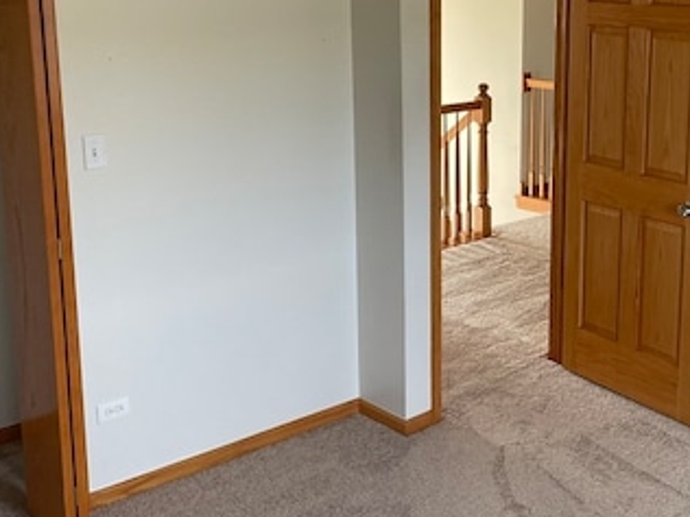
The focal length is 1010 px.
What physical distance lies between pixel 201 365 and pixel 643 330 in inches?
69.7

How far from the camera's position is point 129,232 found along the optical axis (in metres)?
3.53

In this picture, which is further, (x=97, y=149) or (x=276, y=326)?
(x=276, y=326)

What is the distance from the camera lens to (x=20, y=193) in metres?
3.29

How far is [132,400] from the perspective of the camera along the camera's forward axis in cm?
369

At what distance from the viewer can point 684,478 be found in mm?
3606

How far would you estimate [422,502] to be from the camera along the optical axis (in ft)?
11.7

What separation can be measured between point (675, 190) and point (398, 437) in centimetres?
146

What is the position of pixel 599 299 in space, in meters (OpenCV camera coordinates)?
(1.10, 0.18, 4.33)

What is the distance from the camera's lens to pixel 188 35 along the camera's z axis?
349 cm

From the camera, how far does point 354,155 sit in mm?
3997

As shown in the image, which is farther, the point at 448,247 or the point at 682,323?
the point at 448,247

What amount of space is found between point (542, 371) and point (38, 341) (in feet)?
7.32

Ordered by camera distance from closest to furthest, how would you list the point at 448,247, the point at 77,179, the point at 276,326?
the point at 77,179
the point at 276,326
the point at 448,247

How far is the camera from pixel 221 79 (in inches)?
142

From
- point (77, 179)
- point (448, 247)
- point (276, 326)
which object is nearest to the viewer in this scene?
point (77, 179)

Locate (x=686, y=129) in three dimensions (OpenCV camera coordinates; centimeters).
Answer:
(130, -49, 371)

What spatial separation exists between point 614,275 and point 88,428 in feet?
7.03

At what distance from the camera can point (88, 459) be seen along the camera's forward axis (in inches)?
142

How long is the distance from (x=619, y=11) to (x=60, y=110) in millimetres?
2147

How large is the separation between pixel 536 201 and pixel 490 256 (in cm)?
124

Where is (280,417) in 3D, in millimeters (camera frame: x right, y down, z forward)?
(-243, 619, 4089)

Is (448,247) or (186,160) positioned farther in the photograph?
(448,247)
